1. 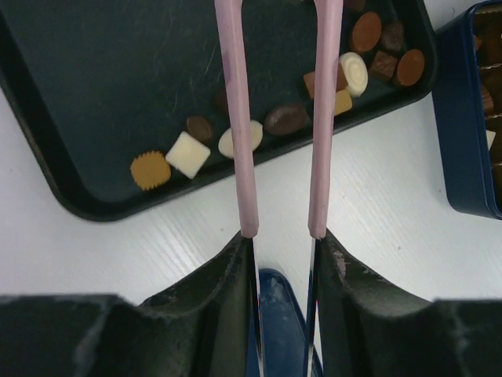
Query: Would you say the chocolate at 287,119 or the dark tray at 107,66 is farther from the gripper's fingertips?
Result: The dark tray.
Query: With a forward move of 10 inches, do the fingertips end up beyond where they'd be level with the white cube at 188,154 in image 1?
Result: Yep.
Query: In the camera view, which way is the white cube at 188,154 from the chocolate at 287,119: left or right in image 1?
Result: Left.
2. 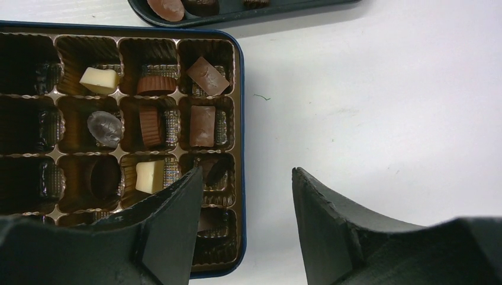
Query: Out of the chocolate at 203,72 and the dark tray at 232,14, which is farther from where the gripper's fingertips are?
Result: The dark tray.
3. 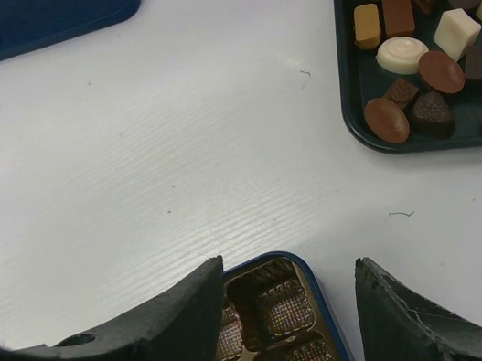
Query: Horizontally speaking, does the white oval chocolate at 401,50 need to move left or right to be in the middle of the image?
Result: Left.
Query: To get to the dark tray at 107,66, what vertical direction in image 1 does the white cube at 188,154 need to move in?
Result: Up.
